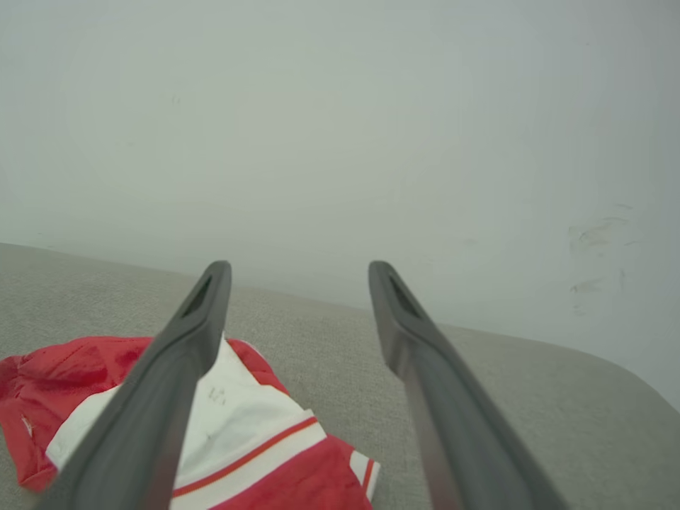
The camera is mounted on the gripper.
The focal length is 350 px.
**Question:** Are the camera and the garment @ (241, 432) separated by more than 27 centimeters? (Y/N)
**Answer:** N.

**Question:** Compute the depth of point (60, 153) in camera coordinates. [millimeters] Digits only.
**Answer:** 624

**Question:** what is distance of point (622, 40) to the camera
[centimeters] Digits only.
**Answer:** 50.2

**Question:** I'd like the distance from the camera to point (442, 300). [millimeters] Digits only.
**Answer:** 657

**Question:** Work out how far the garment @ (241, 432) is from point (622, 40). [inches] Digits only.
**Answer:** 26.6

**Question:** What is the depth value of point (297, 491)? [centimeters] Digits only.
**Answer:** 15.8

